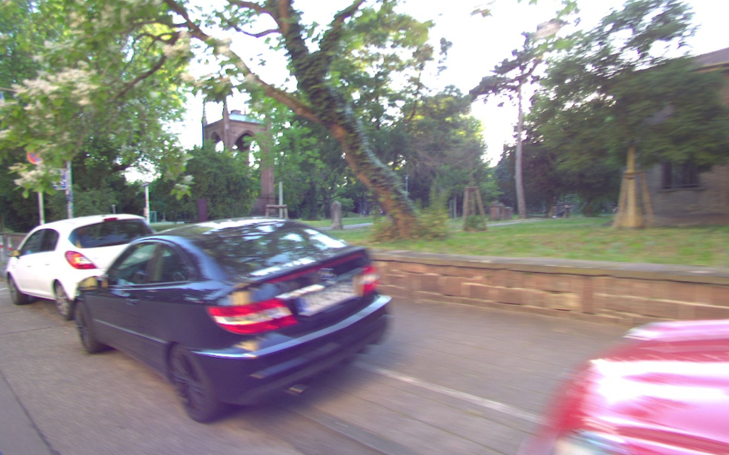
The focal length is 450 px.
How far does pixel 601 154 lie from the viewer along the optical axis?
1471 centimetres

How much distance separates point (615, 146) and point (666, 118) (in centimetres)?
258

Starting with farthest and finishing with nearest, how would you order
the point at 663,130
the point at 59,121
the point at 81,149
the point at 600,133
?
the point at 663,130, the point at 600,133, the point at 81,149, the point at 59,121

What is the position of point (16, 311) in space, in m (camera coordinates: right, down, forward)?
(-6.08, 1.44, 7.62)

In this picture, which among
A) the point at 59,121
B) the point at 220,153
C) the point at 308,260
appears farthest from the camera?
the point at 220,153

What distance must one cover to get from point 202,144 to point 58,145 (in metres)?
25.7

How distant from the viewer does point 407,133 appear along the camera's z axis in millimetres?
29534

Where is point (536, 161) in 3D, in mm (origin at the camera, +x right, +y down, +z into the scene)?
(16268, -6140, 43776)

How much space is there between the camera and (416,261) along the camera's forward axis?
646cm

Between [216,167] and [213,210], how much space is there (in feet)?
10.0

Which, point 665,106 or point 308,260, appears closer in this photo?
point 308,260

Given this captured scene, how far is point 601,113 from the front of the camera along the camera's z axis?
44.4 ft

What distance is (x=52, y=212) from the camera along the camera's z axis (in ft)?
86.9

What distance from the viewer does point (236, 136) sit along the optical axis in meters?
41.0

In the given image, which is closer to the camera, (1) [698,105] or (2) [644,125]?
(1) [698,105]

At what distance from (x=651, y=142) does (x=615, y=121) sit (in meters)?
2.04

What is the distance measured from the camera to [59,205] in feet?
76.1

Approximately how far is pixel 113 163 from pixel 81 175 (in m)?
4.96

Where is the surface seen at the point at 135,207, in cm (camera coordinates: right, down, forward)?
(-1432, -123, 2757)

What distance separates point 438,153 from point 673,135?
2030 cm

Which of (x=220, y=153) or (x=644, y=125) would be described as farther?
(x=220, y=153)

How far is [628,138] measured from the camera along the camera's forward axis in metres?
13.2

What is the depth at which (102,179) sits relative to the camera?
2614 centimetres
